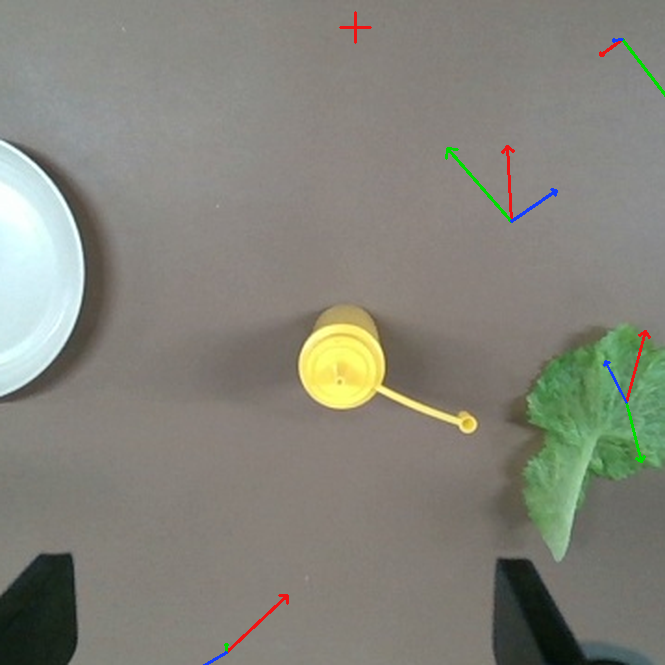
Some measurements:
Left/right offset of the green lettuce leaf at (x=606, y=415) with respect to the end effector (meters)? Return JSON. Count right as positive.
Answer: {"right_m": 0.206}
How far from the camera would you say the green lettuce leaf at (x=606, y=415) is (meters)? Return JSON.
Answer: {"answer_m": 0.511}
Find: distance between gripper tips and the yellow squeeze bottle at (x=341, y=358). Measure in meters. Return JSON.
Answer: {"answer_m": 0.219}
